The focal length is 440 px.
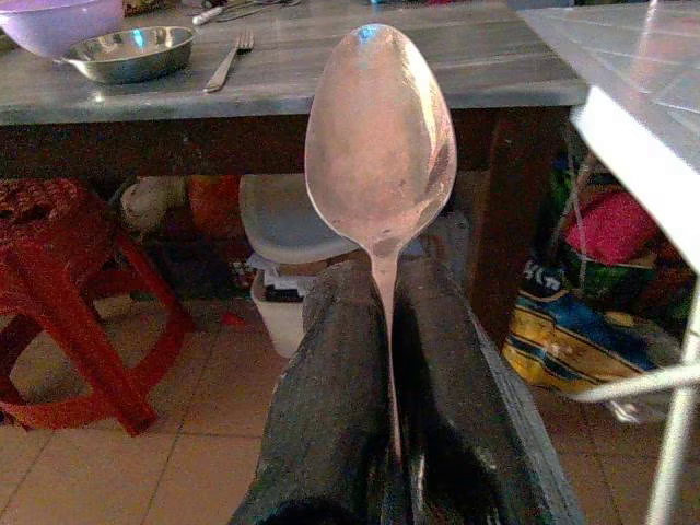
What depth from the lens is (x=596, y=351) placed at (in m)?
0.780

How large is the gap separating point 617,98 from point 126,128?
1.460 ft

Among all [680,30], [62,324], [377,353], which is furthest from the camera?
[62,324]

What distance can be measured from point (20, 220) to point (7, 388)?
0.475 m

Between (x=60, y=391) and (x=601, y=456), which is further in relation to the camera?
(x=60, y=391)

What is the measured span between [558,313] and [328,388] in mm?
869

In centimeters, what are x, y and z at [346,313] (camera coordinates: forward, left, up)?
(7.2, 0.1, -1.0)

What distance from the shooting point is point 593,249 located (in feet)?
2.777

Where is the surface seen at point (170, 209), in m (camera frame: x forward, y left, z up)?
(1.056, 0.435, 0.109)

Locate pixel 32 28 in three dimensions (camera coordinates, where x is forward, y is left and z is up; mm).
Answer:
(508, 367, 259)

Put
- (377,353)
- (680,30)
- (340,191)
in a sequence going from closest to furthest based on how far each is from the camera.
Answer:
(377,353), (340,191), (680,30)

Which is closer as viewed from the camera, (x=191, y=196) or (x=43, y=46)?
(x=43, y=46)

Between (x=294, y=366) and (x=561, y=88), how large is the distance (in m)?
0.395

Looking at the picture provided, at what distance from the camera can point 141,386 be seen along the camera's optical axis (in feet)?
2.994

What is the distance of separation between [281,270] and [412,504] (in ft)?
2.823

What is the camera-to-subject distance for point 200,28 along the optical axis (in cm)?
62.8

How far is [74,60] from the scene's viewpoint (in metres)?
0.442

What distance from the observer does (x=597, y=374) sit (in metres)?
0.787

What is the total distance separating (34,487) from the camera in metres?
0.836

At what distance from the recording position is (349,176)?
123mm

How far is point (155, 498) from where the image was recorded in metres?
0.804

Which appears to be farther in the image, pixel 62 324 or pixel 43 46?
pixel 62 324

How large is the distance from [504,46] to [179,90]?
13.02 inches
